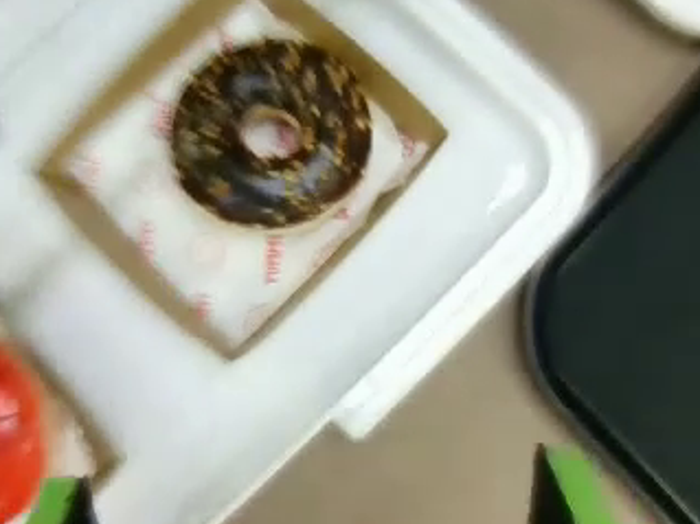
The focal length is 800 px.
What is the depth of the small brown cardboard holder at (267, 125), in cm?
36.4
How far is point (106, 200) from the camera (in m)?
0.377
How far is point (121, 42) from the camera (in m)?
0.392
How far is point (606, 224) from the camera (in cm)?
36.2
